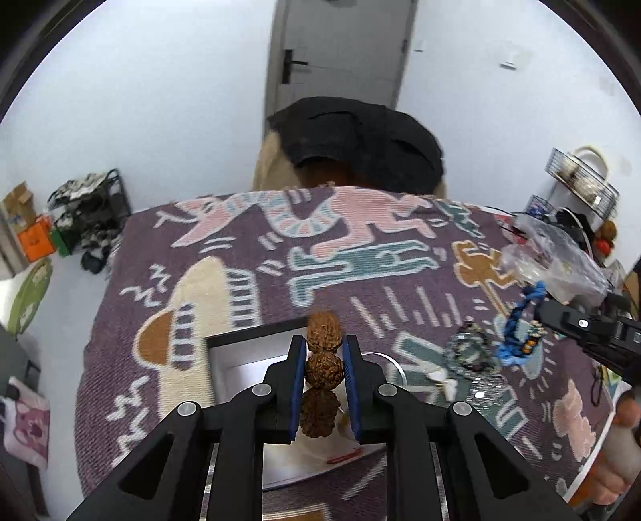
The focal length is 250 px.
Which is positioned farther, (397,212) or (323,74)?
(323,74)

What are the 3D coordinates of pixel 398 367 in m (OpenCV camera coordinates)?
(0.077, 0.090, 0.230)

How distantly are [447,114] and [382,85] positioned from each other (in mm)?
564

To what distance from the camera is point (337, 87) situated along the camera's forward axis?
1.21m

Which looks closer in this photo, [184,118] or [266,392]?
[266,392]

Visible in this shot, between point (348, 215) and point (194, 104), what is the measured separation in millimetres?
1379

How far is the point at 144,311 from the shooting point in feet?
0.74

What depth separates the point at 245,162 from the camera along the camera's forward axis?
1.45 m

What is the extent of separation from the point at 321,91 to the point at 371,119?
102.0cm

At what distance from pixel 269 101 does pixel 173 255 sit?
4.494 feet

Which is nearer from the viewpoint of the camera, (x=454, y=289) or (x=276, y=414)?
(x=276, y=414)

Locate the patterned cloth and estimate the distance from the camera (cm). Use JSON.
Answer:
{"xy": [248, 257], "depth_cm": 30.9}

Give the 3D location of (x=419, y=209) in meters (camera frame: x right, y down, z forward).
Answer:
(0.190, -0.135, 0.443)

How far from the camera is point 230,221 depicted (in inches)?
13.86

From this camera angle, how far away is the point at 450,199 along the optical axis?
1.13 meters

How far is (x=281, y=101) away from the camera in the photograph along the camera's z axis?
120.1cm

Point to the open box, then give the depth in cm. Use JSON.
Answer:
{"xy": [240, 361], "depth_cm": 20.3}

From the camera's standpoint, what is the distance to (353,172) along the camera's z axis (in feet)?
1.91

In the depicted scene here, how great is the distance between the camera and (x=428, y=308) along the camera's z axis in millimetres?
288
